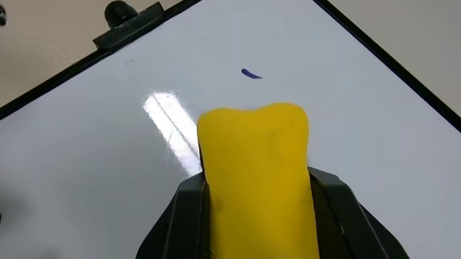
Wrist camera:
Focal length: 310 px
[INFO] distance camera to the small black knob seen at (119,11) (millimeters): 130
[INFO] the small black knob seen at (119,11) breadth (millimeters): 11
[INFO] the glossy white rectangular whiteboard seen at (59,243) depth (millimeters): 102
